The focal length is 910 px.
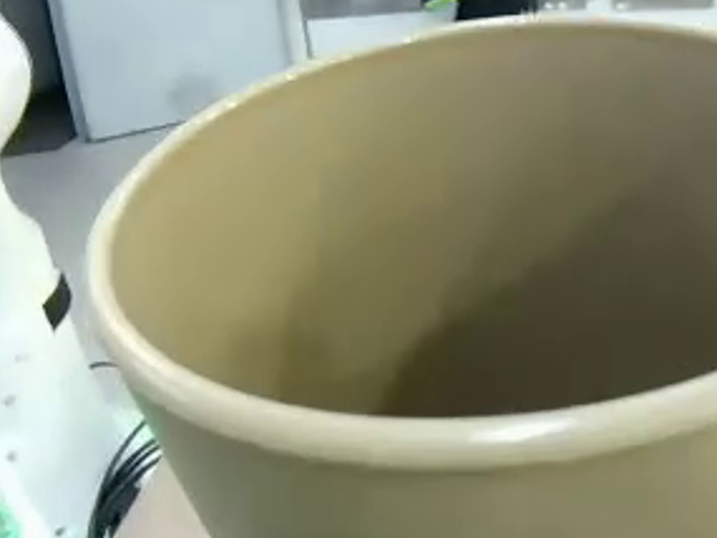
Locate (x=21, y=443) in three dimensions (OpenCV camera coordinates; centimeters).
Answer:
(-25.9, 12.5, 65.5)

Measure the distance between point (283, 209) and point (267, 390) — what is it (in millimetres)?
23

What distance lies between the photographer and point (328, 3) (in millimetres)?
4022

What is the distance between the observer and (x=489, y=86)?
115 millimetres

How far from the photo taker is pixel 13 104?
2.116 ft

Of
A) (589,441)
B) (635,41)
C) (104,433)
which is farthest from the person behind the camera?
(104,433)

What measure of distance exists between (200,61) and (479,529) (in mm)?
4280

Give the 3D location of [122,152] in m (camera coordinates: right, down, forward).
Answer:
(-1.090, -0.539, 4.083)

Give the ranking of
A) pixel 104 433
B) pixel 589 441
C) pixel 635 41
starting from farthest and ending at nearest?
1. pixel 104 433
2. pixel 635 41
3. pixel 589 441

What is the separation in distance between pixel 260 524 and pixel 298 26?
4130mm

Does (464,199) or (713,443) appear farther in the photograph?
(464,199)

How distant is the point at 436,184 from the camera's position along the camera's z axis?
120 mm

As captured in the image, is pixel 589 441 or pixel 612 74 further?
pixel 612 74

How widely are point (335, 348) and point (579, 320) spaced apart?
3.5 centimetres

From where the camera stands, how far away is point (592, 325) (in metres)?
0.125

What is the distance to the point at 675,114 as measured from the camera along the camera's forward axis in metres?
0.106

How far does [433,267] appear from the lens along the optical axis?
125mm

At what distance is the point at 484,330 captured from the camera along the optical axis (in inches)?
5.12

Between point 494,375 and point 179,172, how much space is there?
0.058 metres

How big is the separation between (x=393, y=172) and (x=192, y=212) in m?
0.029

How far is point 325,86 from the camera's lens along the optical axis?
111 mm

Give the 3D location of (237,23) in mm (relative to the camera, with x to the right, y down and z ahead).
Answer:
(-572, -1111, 4057)

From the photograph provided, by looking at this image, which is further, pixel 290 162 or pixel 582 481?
pixel 290 162
